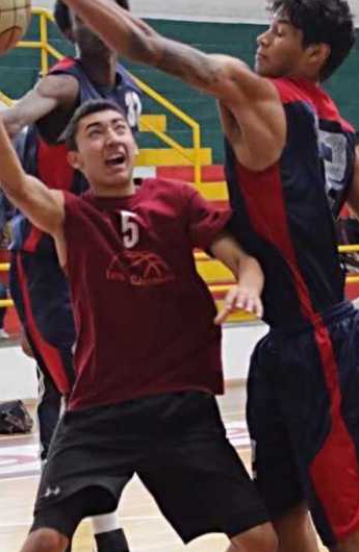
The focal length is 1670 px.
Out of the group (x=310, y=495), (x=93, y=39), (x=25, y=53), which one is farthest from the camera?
(x=25, y=53)

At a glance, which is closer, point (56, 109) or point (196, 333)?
point (196, 333)

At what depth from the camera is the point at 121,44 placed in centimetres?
369

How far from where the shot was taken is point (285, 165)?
3946mm

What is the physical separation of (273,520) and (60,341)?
1217 millimetres

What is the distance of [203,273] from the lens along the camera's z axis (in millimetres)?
16080

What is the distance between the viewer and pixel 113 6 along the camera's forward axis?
3.72 meters

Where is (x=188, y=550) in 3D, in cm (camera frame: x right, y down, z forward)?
(4, 126, 763)

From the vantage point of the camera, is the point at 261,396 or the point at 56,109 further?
the point at 56,109

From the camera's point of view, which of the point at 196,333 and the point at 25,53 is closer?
the point at 196,333

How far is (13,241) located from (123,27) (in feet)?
5.55

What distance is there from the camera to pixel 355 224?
54.2 feet

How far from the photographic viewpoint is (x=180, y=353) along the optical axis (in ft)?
13.6

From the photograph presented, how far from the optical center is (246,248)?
405 centimetres

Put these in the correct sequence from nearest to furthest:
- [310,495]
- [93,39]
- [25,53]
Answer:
1. [310,495]
2. [93,39]
3. [25,53]

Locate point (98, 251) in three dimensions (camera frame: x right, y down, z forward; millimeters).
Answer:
(-199, -60, 4106)

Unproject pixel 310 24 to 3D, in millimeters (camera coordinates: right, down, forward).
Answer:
(310, -594, 4008)

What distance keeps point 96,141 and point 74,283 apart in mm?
356

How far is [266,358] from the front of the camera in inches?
160

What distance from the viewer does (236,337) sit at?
592 inches

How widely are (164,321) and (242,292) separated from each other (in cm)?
41

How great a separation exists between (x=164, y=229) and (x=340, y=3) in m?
0.69

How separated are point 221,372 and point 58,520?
0.59m
